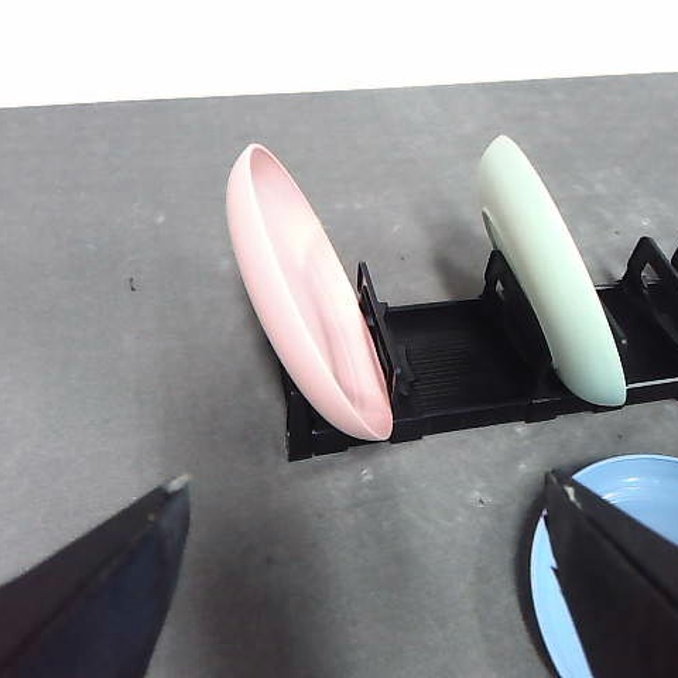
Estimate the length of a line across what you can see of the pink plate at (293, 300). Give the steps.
True span ≈ 16.9 cm
Opposite edges: (235, 163), (374, 439)
Span in the image = √((374 - 235)² + (439 - 163)²) = 309 px
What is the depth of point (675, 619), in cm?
7.8
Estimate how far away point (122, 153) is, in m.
0.640
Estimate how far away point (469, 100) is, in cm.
77.6
